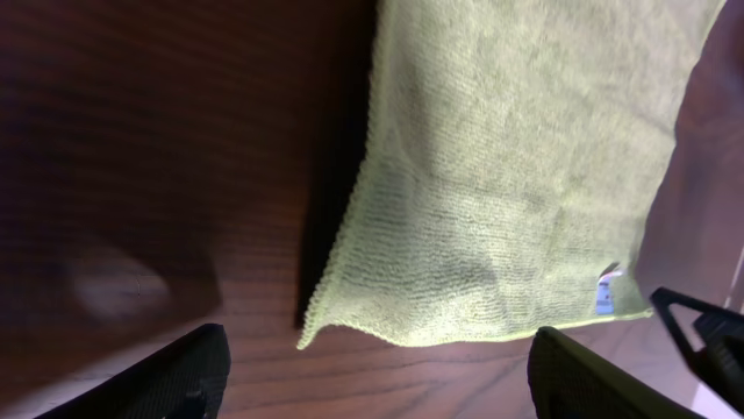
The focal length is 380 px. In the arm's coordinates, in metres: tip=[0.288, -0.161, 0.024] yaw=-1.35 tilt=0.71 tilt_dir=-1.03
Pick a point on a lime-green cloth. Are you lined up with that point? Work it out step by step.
Lime-green cloth: pixel (528, 87)
Spot straight below the gripper: (325, 310)
Error right in the image ≈ 0.107 m
Error up in the image ≈ 0.067 m
Image right, in the arm's axes = (cos(yaw), sin(yaw)) = (cos(-1.35), sin(-1.35)) = (0.219, -0.976)
Image up, in the arm's axes = (-sin(yaw), cos(yaw)) = (0.976, 0.219)
Move = error right × image right + error up × image up = 0.107 × (0.219, -0.976) + 0.067 × (0.976, 0.219) = (0.089, -0.090) m
Goal = tip + move = (0.288, -0.161) + (0.089, -0.090) = (0.377, -0.251) m
Distance to move = √(0.089² + (-0.090)²) = 0.127 m
Lined up (within 0.02 m)? 0.127 ≥ 0.02, so no
